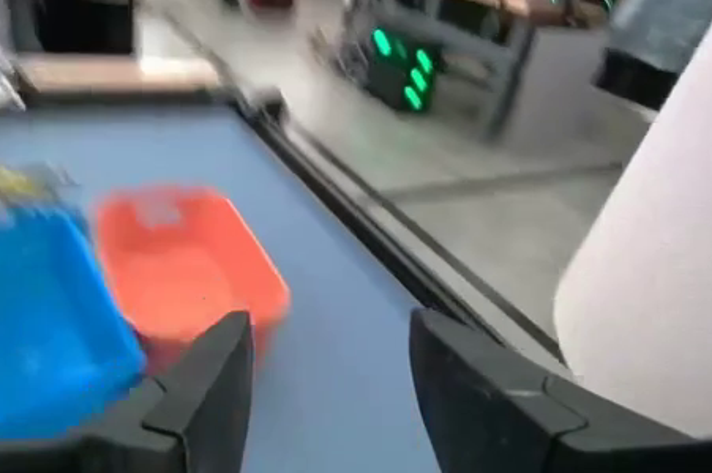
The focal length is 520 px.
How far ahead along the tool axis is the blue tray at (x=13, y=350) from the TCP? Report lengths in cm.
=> 19 cm.
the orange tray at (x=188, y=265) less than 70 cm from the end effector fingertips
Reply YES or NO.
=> YES.
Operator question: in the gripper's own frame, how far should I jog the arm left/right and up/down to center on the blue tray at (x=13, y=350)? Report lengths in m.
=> Left 0.18 m and down 0.11 m.
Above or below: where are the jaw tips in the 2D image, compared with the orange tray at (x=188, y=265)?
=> Below.
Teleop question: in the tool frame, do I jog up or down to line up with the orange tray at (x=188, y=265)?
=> Down.
